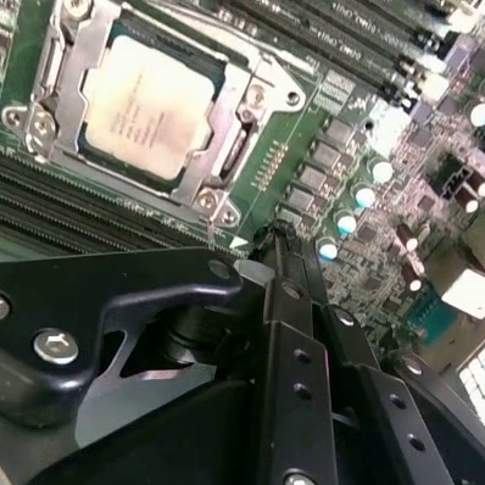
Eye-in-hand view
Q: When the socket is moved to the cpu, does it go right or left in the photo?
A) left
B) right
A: A)
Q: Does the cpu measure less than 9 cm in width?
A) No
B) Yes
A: B)
